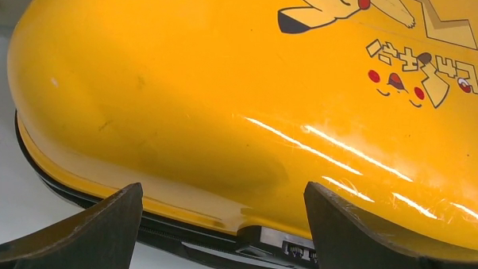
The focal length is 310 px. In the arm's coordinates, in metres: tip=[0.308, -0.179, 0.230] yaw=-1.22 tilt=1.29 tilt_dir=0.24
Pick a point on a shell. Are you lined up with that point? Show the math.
Shell: at (209, 72)
Going straight down, the gripper lands at: (219, 190)
Error right in the image ≈ -0.016 m
Error up in the image ≈ 0.049 m
Image right, in the arm's axes = (cos(yaw), sin(yaw)) = (cos(-1.22), sin(-1.22)) = (0.344, -0.939)
Image up, in the arm's axes = (-sin(yaw), cos(yaw)) = (0.939, 0.344)
Move = error right × image right + error up × image up = -0.016 × (0.344, -0.939) + 0.049 × (0.939, 0.344) = (0.041, 0.032) m
Target = tip + move = (0.308, -0.179) + (0.041, 0.032) = (0.349, -0.147) m
Length of the move = √(0.041² + 0.032²) = 0.052 m
Lined up (within 0.02 m)? 0.052 ≥ 0.02, so no
